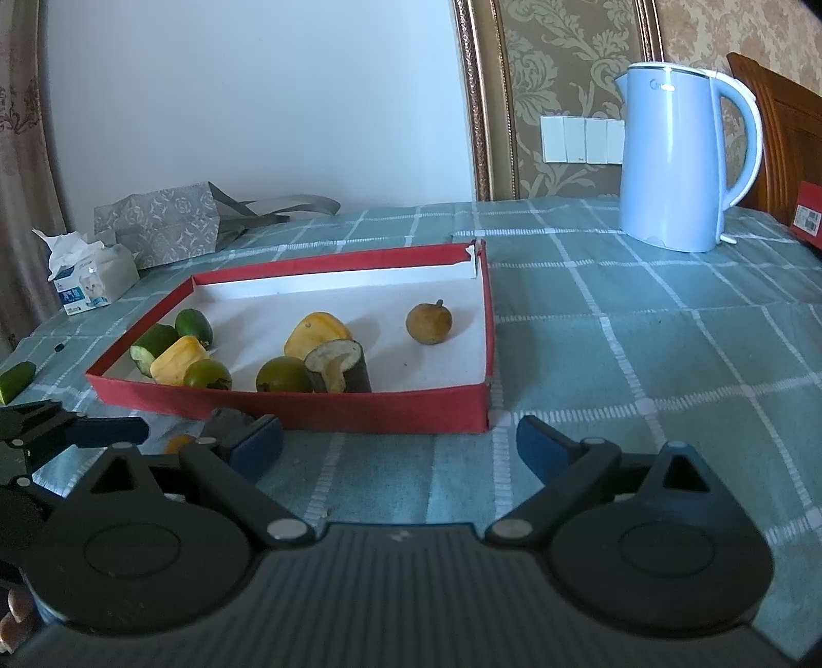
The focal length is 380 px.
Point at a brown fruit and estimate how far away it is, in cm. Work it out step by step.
Position in the image: (428, 323)
Opposite edges: (406, 328), (452, 319)
Span in the image = √((452 - 406)² + (328 - 319)²) = 47 px
Actual span ≈ 3.2 cm
Distance from the camera = focal length · actual span / span in the image = 380 · 3.2 / 47 = 25.9 cm
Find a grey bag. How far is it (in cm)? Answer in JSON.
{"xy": [158, 227], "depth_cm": 54.4}
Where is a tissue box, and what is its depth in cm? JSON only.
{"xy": [93, 280], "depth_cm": 44.6}
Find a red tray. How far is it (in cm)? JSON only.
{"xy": [359, 410], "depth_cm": 19.7}
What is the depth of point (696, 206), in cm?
34.3
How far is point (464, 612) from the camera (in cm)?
3.9
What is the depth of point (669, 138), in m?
0.331
